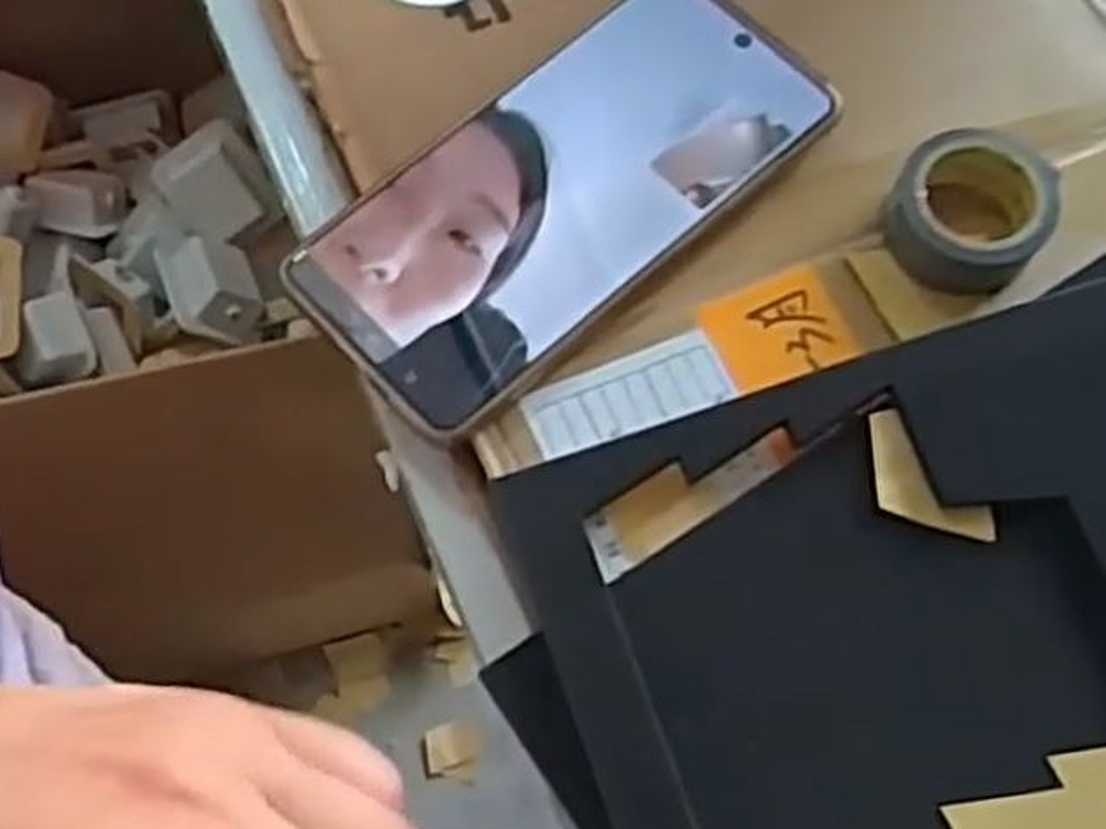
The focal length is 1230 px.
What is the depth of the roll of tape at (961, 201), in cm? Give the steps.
Opposite edges: (882, 208), (1061, 208)
Real size ≈ 5.3 cm
Apparent size = 1061 - 882 = 179 px
Distance = focal length * real size / apparent size = 1230 * 5.3 / 179 = 36.4 cm
